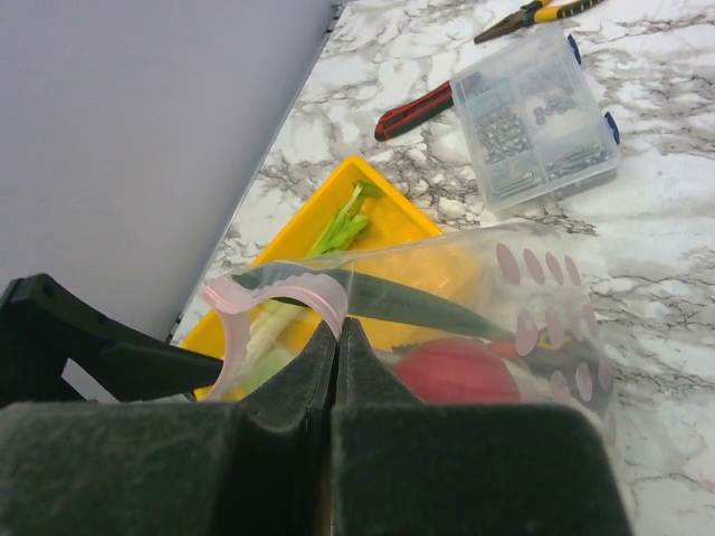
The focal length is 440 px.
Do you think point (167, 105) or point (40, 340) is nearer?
point (40, 340)

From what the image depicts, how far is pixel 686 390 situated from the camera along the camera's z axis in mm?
358

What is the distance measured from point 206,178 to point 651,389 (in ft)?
2.286

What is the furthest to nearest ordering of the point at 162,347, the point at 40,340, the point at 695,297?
the point at 695,297, the point at 162,347, the point at 40,340

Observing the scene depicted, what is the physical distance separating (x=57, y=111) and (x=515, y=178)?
589 millimetres

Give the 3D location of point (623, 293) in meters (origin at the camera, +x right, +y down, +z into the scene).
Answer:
(0.246, 0.021, 0.406)

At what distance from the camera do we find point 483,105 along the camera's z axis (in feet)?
1.780

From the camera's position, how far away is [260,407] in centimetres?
7.6

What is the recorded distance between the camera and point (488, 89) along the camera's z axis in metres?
0.543

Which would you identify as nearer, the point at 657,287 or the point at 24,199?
the point at 657,287

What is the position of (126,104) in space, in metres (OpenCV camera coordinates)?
(-0.340, -0.242, 0.632)

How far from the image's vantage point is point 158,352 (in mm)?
256

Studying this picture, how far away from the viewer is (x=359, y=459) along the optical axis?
3.1 centimetres

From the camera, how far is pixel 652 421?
363mm

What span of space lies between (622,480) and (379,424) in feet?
1.397

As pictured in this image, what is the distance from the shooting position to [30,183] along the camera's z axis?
57.6 cm

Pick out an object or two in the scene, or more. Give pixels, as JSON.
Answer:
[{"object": "dark green leek", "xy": [412, 303]}, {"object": "tomato", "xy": [453, 370]}]

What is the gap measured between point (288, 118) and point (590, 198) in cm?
52.4
